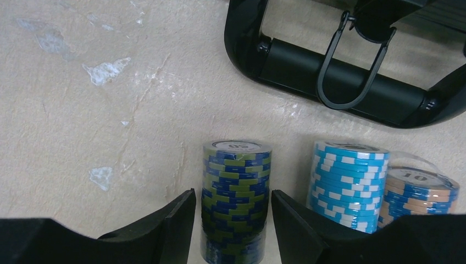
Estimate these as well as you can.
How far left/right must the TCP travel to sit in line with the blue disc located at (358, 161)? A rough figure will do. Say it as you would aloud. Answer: Six centimetres to the right.
